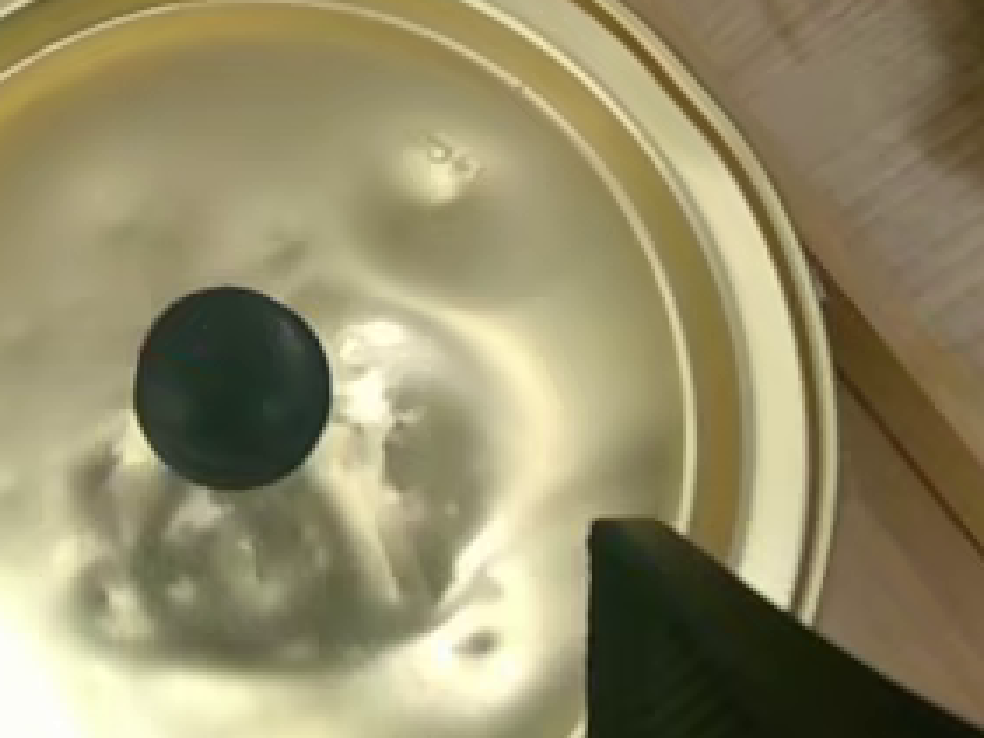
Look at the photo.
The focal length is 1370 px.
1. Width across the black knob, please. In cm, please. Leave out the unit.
2.6
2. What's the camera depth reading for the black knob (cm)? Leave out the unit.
17.1
